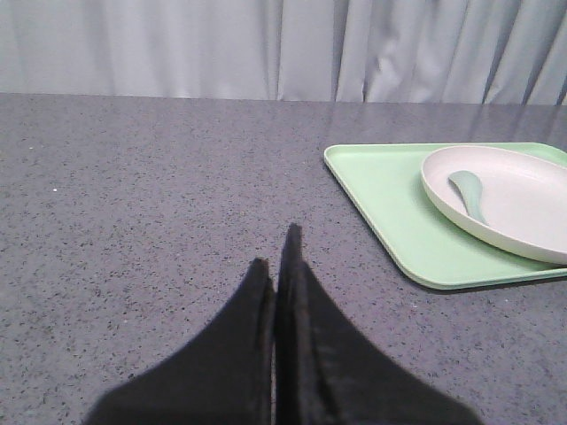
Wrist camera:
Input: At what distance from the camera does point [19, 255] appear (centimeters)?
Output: Relative to the camera, point [19, 255] sits at a depth of 35.9 cm.
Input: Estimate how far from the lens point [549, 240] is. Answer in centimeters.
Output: The range from the camera to point [549, 240] is 46.2 cm.
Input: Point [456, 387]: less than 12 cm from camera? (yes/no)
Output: No
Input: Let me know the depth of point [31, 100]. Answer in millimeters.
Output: The distance between the lens and point [31, 100] is 636 mm.
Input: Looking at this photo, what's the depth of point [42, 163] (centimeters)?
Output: Relative to the camera, point [42, 163] sits at a depth of 48.9 cm.
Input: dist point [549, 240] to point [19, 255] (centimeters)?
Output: The distance from point [549, 240] to point [19, 255] is 50.8 cm.
